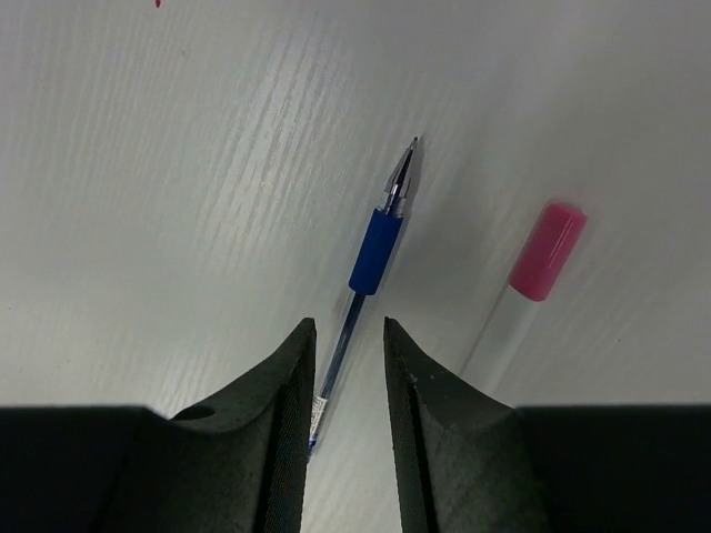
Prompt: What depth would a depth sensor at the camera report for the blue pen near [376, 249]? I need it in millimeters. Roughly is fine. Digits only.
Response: 147

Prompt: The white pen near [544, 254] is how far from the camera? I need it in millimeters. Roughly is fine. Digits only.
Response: 139

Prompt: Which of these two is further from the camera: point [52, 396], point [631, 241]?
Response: point [52, 396]

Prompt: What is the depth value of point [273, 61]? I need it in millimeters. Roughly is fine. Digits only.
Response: 140

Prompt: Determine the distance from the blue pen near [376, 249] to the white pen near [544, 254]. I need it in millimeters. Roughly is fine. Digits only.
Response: 54

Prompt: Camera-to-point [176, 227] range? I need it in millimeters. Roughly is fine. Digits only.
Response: 164

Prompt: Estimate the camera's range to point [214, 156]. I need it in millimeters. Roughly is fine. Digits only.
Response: 153

